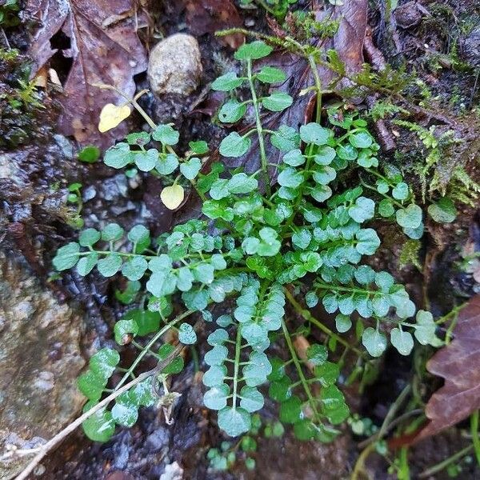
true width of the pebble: 0.021 m
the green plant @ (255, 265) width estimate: 0.141 m
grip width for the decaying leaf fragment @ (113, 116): 0.008 m
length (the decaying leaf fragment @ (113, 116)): 0.013 m
